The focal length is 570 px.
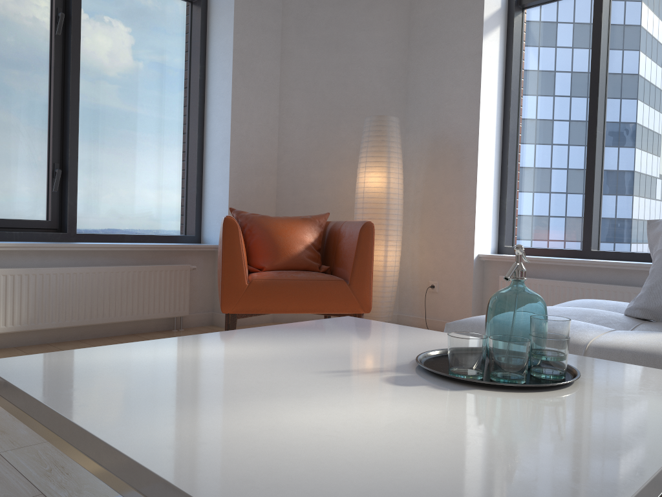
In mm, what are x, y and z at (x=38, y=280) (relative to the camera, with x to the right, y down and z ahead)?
(-1677, 183, 3287)

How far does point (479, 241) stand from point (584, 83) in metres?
1.30

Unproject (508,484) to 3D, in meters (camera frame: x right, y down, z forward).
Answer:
(0.20, 0.27, 0.65)

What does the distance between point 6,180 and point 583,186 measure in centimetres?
379

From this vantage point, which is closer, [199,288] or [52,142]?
[52,142]

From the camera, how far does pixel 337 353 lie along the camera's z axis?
131 centimetres

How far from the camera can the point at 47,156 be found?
3694mm

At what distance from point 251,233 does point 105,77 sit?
61.3 inches

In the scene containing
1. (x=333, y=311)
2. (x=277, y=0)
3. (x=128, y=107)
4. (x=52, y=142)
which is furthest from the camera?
(x=277, y=0)

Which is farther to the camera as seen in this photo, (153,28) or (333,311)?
(153,28)

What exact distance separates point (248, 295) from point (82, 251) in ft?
3.93

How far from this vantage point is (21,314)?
10.6 ft

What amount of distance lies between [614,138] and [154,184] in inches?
128

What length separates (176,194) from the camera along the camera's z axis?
14.4ft

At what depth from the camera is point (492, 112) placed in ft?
13.7

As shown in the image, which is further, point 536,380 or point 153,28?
point 153,28

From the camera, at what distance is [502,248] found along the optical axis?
4.28m

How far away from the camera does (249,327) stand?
4242 mm

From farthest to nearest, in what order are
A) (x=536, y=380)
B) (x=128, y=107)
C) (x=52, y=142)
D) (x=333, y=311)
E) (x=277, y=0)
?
(x=277, y=0), (x=128, y=107), (x=52, y=142), (x=333, y=311), (x=536, y=380)

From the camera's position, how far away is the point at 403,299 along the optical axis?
4493mm

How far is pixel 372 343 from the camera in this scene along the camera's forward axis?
4.74 ft

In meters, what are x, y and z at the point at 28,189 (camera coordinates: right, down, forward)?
(-1.91, -0.37, 3.62)

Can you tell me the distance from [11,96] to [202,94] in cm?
131
